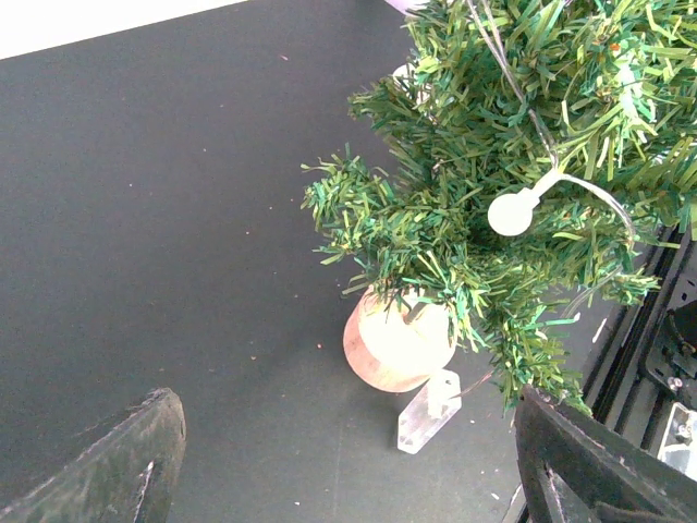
the white bulb at (509,215) width (mm): 15
camera-to-white bulb at (509,215) distance (mm): 157
